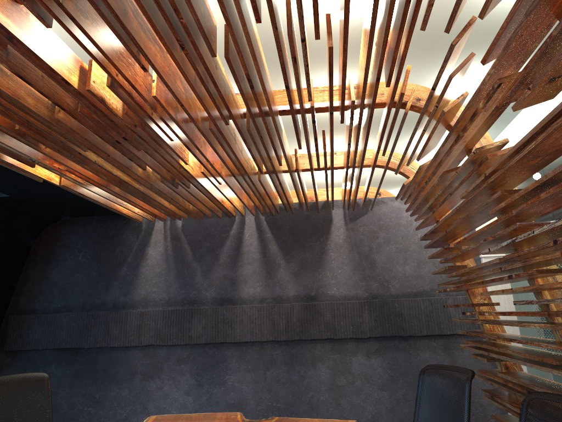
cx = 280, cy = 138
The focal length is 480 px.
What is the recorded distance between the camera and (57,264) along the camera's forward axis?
6.88 metres

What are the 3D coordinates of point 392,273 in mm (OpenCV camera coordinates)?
(1469, 1785, 6363)

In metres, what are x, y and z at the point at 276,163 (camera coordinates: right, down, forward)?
(-0.04, 0.24, 4.74)

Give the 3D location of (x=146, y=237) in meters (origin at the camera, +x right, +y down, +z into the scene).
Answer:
(-1.92, 1.40, 6.88)

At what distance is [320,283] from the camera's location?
6420 mm

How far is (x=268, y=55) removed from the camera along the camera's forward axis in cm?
386

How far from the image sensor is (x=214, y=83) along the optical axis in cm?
285

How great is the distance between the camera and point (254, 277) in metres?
6.53

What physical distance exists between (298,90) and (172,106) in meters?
0.92

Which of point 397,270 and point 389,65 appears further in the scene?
point 397,270

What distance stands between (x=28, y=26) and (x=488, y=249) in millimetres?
3109

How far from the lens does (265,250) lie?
21.8 ft

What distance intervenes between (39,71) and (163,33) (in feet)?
3.24

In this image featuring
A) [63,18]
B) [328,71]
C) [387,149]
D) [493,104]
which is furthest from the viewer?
[387,149]

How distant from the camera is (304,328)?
623 cm

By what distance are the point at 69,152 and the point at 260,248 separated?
3.38 meters

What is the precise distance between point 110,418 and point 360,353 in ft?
10.8

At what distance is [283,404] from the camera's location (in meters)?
5.98

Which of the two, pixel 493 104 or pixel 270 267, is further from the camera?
pixel 270 267

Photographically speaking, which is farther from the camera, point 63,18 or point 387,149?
point 387,149

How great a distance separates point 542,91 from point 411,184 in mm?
2631

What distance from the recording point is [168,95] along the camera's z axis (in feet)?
10.7

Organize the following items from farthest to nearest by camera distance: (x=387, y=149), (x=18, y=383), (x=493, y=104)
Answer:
(x=387, y=149) → (x=18, y=383) → (x=493, y=104)
